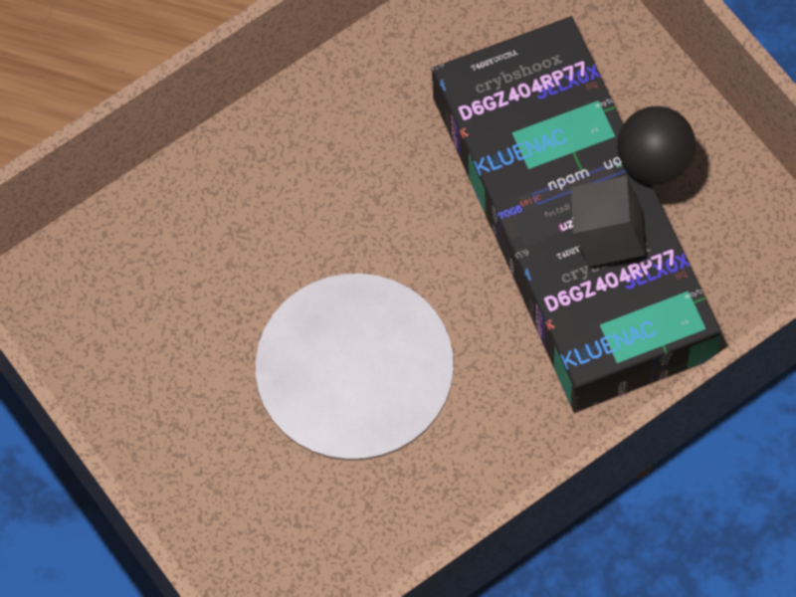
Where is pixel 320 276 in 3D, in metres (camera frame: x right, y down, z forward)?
(-0.040, -0.012, 1.569)

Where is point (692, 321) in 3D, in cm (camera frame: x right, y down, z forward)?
(14.7, 1.2, 151.2)

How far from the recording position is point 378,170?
1.59 meters

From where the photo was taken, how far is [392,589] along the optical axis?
142.9 cm

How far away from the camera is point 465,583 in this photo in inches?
58.33

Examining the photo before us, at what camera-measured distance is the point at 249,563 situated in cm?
151.1

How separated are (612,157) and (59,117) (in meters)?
0.30

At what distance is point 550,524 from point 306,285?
18.5cm

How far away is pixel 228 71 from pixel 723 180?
26.5cm

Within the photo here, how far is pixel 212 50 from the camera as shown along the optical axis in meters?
1.54

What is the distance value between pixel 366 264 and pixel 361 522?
14.1cm

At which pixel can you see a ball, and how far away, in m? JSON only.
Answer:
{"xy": [657, 145], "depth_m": 1.510}

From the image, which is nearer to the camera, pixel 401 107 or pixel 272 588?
pixel 272 588

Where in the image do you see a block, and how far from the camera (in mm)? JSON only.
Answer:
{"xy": [607, 221], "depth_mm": 1493}

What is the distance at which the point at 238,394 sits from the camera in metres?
1.55

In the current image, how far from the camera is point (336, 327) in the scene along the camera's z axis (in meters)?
1.55

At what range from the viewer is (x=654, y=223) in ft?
5.03
